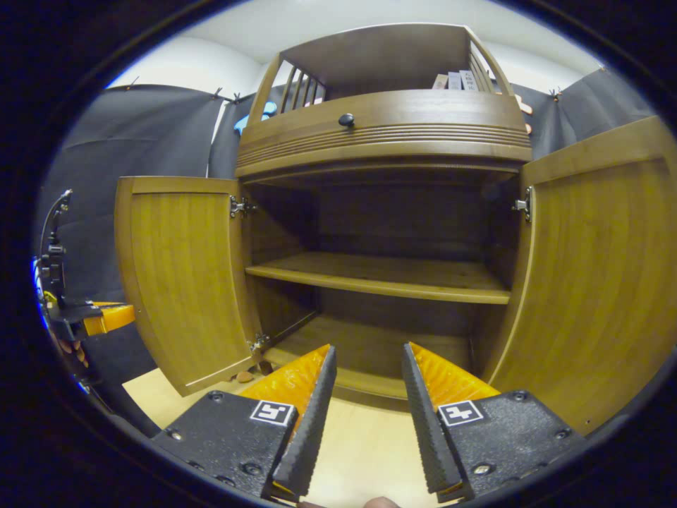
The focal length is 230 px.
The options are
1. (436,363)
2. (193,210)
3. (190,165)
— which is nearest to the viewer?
(436,363)

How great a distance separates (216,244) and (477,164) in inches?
18.96

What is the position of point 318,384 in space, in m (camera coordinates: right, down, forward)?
(-0.012, 0.073, 0.095)

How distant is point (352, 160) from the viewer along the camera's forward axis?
32.6cm

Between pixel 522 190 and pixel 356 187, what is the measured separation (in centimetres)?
48.6

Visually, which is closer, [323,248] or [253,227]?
[253,227]

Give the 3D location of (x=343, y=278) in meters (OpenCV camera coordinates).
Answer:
(0.008, 0.049, 0.398)

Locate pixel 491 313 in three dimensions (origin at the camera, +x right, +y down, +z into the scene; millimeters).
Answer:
(306, 137, 366)

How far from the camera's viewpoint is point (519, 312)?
22.7 centimetres

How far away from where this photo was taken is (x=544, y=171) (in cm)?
16.0

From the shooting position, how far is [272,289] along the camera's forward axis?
0.58 meters

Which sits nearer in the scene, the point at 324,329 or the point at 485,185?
the point at 485,185

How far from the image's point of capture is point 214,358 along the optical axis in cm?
40.8

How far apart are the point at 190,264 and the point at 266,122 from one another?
35.9 centimetres

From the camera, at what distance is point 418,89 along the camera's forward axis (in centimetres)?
26.0

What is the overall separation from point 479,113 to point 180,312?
2.091 ft

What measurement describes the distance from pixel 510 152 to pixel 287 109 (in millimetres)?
667

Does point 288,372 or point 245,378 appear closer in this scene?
point 288,372

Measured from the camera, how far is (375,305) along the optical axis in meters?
0.71

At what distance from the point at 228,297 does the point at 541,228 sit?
0.56 meters

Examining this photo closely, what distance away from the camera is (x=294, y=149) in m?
0.36

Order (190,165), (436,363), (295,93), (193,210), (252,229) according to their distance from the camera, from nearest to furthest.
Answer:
1. (436,363)
2. (193,210)
3. (252,229)
4. (295,93)
5. (190,165)

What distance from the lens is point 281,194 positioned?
1.823ft
